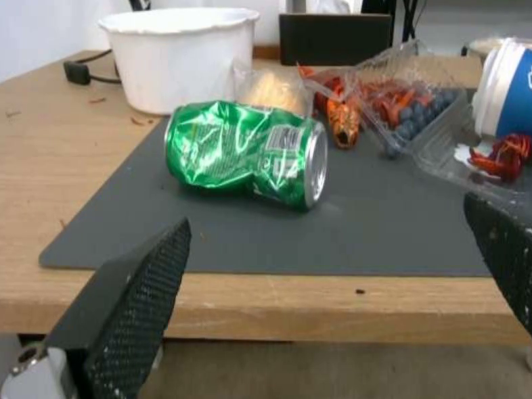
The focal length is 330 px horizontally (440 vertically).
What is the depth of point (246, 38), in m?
0.468
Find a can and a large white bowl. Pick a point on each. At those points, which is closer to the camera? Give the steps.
Can: pixel (224, 145), depth ≈ 29.2 cm
Large white bowl: pixel (174, 53), depth ≈ 41.1 cm
Depths: 29.2 < 41.1
Closer: can
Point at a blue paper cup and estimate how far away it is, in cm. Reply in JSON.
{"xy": [531, 95], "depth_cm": 33.5}
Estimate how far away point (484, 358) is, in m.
1.104
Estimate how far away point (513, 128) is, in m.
0.350
